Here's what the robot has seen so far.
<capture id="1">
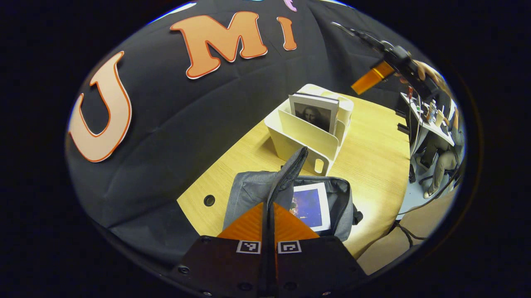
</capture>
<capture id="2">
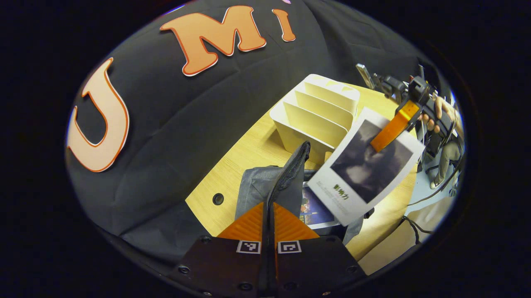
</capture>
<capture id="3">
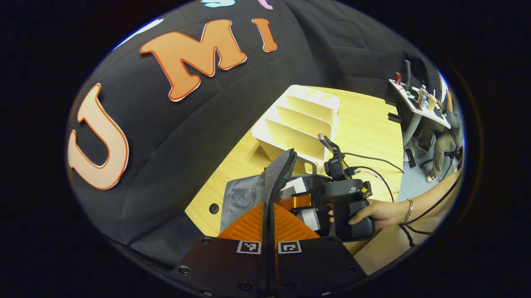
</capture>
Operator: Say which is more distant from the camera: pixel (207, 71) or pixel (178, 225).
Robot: pixel (178, 225)
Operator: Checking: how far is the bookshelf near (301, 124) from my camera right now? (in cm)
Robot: 51.2
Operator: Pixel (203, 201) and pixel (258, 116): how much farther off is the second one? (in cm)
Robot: 20.6
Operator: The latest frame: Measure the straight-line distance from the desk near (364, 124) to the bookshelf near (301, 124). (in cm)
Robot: 36.6
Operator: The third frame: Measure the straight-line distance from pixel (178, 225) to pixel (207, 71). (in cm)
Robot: 82.5
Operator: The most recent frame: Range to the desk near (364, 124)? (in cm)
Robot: 52.7
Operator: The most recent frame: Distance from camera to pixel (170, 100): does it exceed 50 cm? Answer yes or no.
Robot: no
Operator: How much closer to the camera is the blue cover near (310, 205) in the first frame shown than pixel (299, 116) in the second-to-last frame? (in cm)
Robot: 8.2
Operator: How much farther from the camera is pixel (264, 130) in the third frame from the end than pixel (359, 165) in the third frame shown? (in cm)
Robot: 24.3
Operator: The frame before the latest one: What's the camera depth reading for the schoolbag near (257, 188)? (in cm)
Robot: 42.5
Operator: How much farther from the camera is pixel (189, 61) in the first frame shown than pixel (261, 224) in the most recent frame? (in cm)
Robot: 15.1
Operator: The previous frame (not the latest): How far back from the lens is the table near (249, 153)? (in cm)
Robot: 57.3
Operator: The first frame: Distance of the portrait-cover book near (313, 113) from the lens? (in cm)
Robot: 39.7
